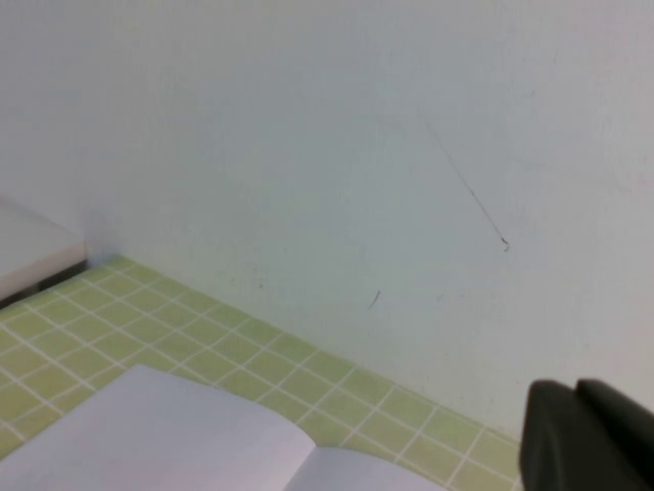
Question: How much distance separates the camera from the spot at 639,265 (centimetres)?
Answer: 47 centimetres from the camera.

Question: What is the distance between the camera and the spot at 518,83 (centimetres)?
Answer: 46 centimetres or so.

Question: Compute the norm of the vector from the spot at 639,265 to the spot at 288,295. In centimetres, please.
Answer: 34 centimetres or so.

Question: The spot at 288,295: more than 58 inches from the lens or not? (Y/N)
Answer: N

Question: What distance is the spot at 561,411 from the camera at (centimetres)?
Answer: Somewhere near 10 centimetres.

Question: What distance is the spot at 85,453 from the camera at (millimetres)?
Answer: The depth is 502 millimetres.

